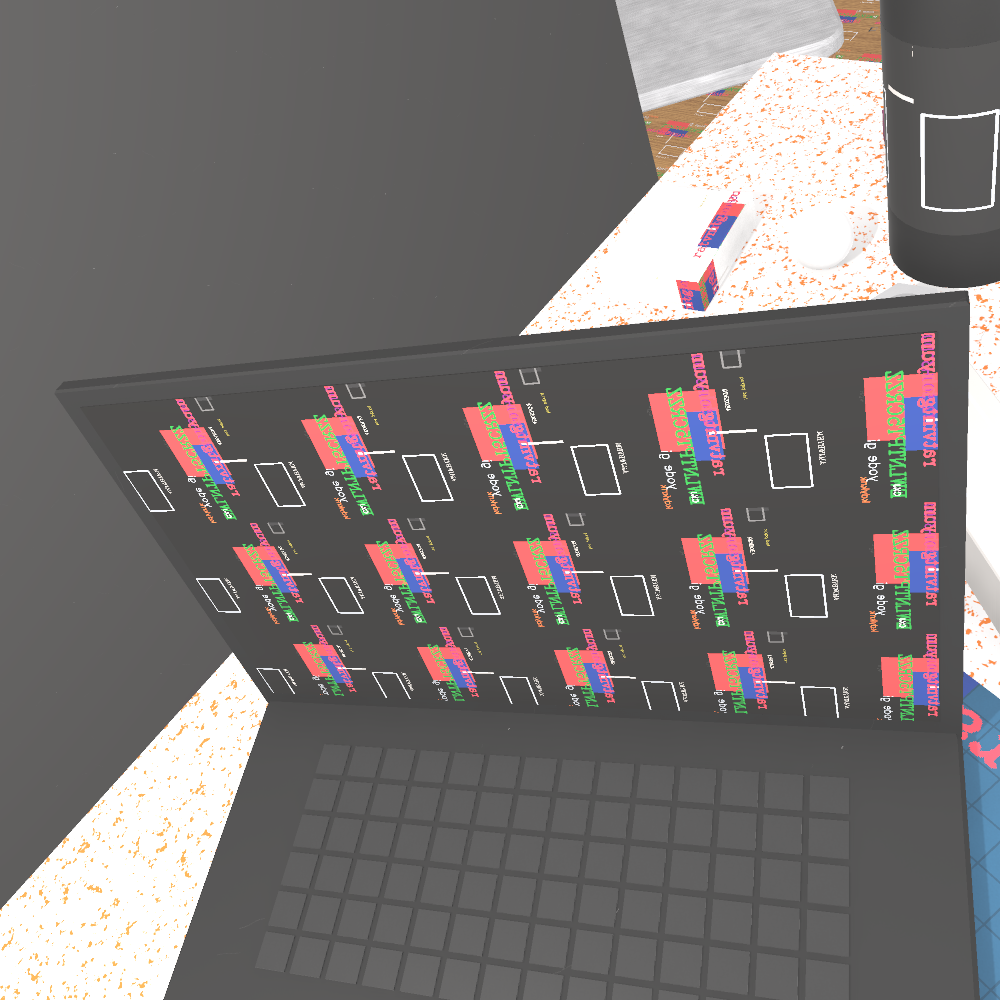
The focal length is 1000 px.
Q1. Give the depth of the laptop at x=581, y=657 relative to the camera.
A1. Seen from the camera, the laptop at x=581, y=657 lies at a depth of 46.2 cm.

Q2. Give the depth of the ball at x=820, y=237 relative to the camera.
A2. Seen from the camera, the ball at x=820, y=237 lies at a depth of 61.6 cm.

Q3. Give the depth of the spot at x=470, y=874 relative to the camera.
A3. Seen from the camera, the spot at x=470, y=874 lies at a depth of 46.4 cm.

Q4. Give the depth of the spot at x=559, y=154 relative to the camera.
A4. Seen from the camera, the spot at x=559, y=154 lies at a depth of 90.8 cm.

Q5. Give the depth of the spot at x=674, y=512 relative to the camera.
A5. Seen from the camera, the spot at x=674, y=512 lies at a depth of 38.5 cm.

